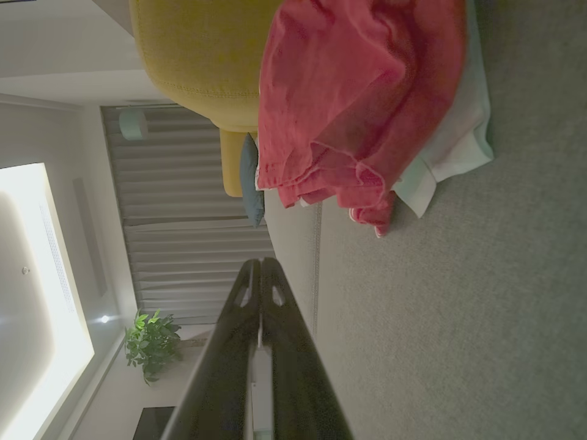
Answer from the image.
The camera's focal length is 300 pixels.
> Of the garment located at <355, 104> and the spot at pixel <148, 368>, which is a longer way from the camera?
the spot at pixel <148, 368>
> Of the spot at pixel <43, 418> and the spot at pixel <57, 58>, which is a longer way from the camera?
the spot at pixel <43, 418>
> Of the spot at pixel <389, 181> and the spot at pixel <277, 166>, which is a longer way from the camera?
the spot at pixel <277, 166>
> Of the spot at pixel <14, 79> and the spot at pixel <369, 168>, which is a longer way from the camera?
the spot at pixel <14, 79>
